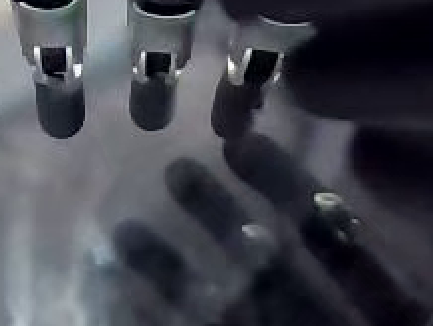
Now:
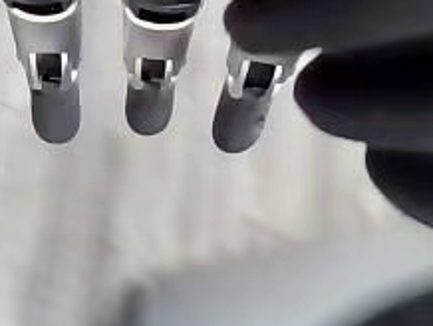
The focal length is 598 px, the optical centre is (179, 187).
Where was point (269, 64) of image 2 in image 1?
on the gripper
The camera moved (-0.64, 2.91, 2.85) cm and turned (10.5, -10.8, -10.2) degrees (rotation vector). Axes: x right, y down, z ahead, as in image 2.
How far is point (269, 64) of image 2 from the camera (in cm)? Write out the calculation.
In image 1: it moves with the camera, so can't triangulate
Estimated depth ≈ 14.3 cm
